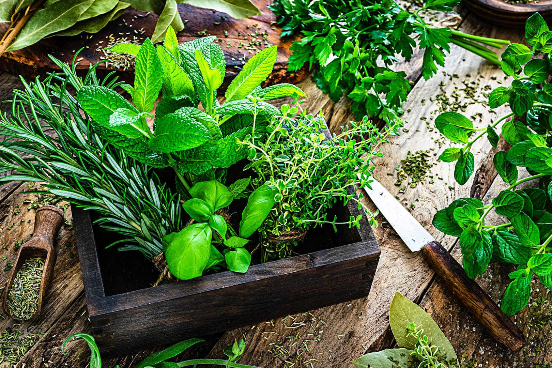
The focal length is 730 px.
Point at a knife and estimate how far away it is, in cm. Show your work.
Position in the image: (445, 269)
Edge pixels: (369, 184), (520, 348)
Span in the image = sqrt((520 - 369)^2 + (348 - 184)^2) = 223 px
Real span: about 19.6 cm
Distance = focal length * real span / span in the image = 730 * 19.6 / 223 = 64.2 cm
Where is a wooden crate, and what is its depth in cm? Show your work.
Position in the image: (219, 292)
Edge pixels: (87, 301), (376, 266)
Span in the image = sqrt((376 - 87)^2 + (301 - 266)^2) = 291 px
Real span: about 22.9 cm
Distance = focal length * real span / span in the image = 730 * 22.9 / 291 = 57.4 cm
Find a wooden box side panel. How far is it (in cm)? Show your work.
Position in the image: (234, 306)
Edge pixels: (97, 337), (373, 273)
Span in the image = sqrt((373 - 97)^2 + (337 - 273)^2) = 283 px
Real span: about 22.4 cm
Distance = focal length * real span / span in the image = 730 * 22.4 / 283 = 57.8 cm
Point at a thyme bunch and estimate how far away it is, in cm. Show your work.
Position in the image: (310, 171)
Edge pixels: (259, 229), (364, 117)
Span in the image = sqrt((364 - 259)^2 + (229 - 117)^2) = 154 px
Real span: about 12.2 cm
Distance = focal length * real span / span in the image = 730 * 12.2 / 154 = 57.8 cm
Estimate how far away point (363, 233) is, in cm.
58.0
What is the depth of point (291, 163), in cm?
55.9
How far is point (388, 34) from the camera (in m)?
0.729
